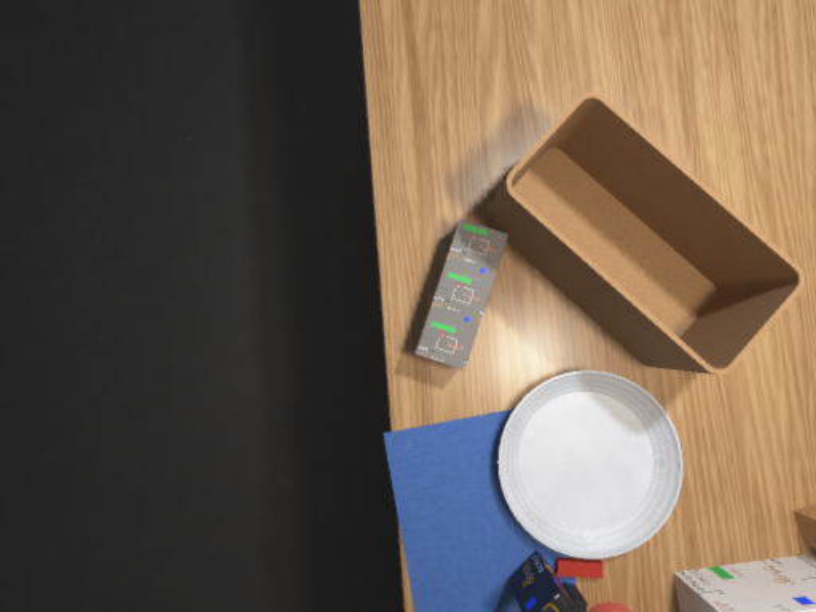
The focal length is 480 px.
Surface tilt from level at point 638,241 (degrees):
0 degrees
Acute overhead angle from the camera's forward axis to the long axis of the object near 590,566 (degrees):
86 degrees
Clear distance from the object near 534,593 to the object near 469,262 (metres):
0.288 metres
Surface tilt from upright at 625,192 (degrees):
0 degrees
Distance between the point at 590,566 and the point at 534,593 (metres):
0.120 metres
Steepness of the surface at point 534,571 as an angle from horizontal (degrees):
90 degrees
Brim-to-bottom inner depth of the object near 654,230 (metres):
0.155 metres
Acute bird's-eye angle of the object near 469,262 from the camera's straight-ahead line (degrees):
19 degrees
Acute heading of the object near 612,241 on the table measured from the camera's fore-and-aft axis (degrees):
47 degrees
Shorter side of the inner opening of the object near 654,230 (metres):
0.158 metres
